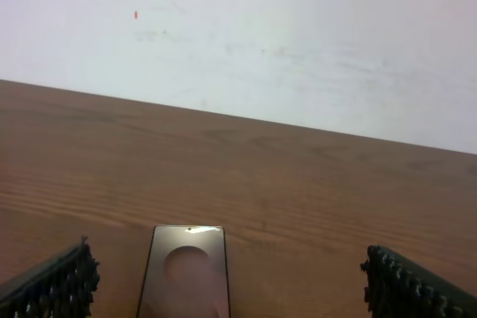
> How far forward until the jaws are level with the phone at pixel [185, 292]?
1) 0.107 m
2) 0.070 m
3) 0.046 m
1)
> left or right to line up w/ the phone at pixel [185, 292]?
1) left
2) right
1)
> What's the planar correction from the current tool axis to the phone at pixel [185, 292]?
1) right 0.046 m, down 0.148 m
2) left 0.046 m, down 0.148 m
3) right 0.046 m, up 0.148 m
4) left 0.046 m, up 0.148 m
2)
